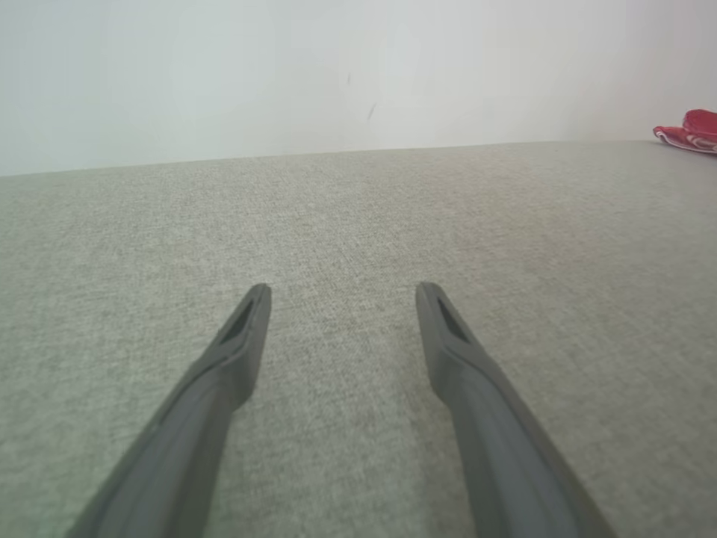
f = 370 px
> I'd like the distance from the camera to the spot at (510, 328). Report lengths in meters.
Roughly 0.121 m
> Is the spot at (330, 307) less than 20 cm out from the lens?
Yes
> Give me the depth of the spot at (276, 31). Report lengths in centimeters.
Roughly 38.0 cm
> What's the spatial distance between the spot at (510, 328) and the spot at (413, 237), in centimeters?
Roughly 6.1 cm
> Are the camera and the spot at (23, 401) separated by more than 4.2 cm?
Yes
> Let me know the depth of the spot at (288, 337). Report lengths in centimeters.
Roughly 11.0 cm
